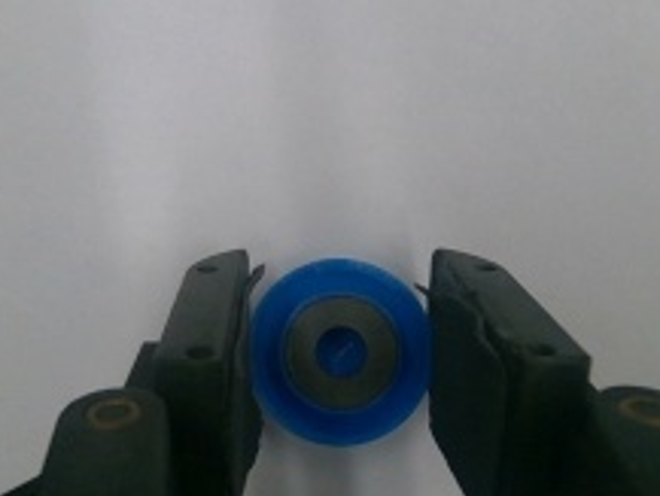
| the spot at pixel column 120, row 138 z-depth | 0.114 meters |
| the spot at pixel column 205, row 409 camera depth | 0.068 meters |
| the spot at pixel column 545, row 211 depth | 0.117 meters |
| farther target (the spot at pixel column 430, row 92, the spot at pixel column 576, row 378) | the spot at pixel column 430, row 92 |
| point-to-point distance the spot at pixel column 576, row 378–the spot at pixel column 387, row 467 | 0.052 meters |
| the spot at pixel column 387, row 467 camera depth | 0.112 meters |
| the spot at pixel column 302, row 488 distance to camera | 0.111 meters |
